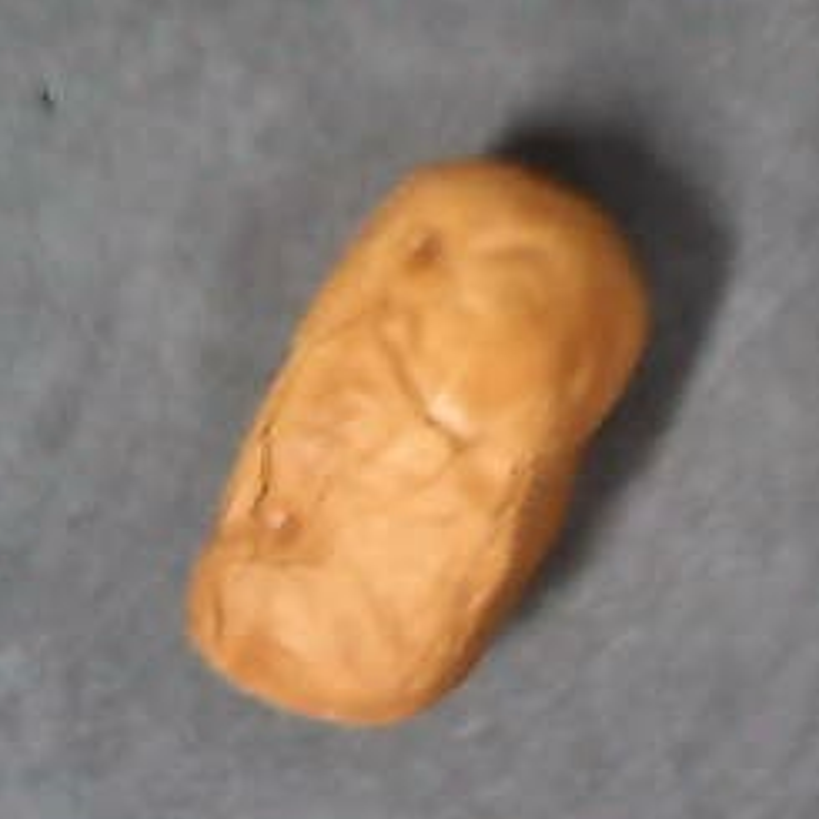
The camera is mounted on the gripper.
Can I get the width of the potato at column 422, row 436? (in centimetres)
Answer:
5
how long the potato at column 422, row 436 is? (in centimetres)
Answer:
9
